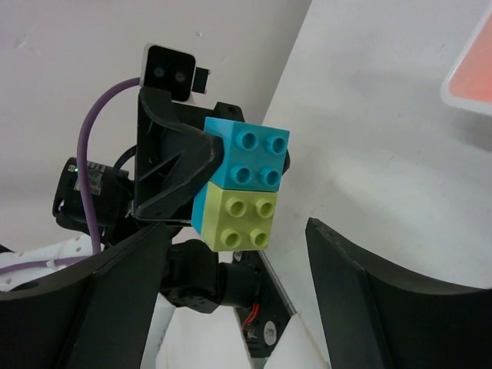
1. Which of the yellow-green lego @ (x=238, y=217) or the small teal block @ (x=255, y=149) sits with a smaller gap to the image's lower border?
the yellow-green lego
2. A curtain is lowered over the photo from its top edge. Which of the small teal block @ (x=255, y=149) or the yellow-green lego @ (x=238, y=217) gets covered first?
the small teal block
